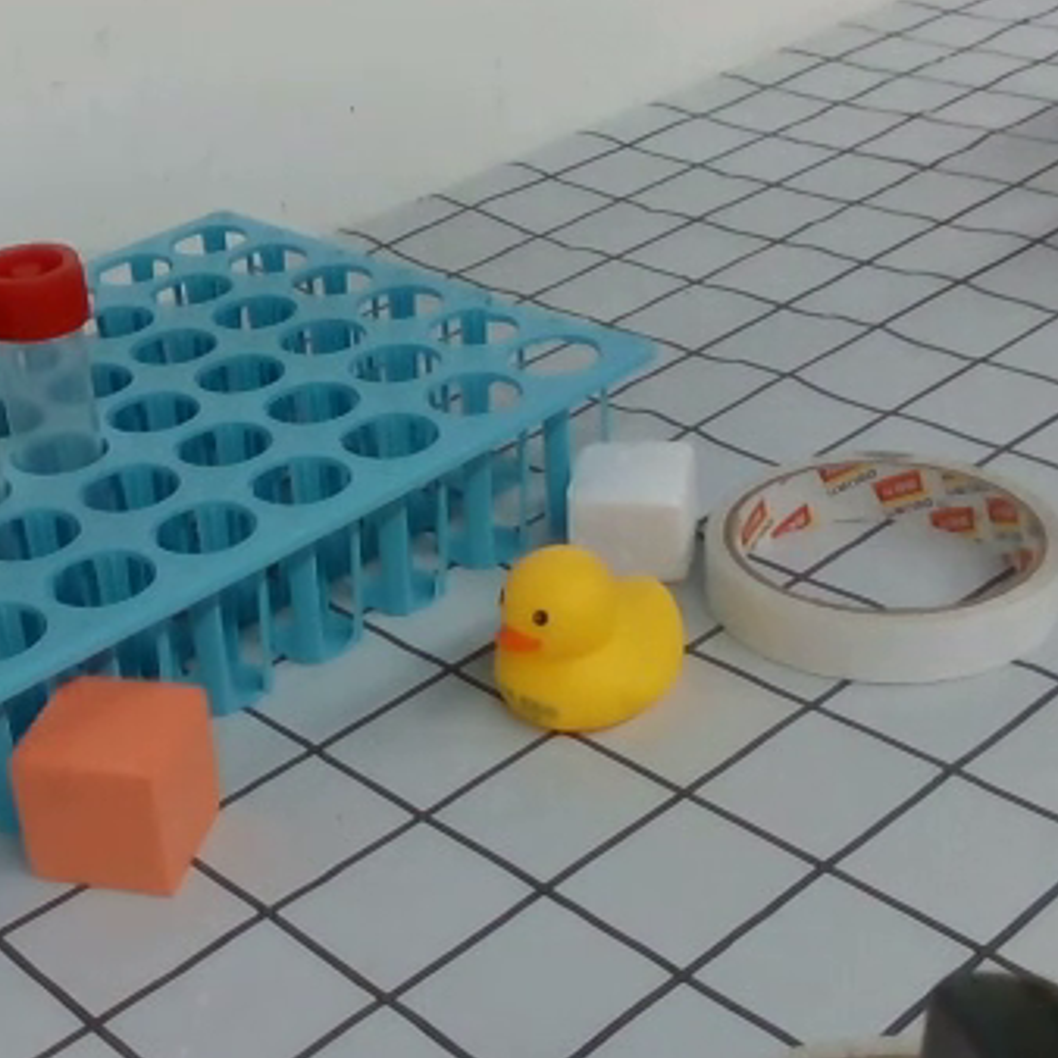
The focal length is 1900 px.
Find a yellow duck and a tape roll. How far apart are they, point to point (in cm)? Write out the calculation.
Yellow duck: at (593, 646), depth ≈ 47.4 cm
Tape roll: at (837, 640), depth ≈ 48.9 cm
Gap across the image ≈ 6.4 cm
Depth gap = 48.9 - 47.4 = 1.5 cm
Straight-line distance = √(gap across the image² + depth gap²) = √(6.4² + 1.5²) = 6.6 cm
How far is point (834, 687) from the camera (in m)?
0.49
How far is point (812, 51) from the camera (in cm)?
99.4
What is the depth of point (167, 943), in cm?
42.2
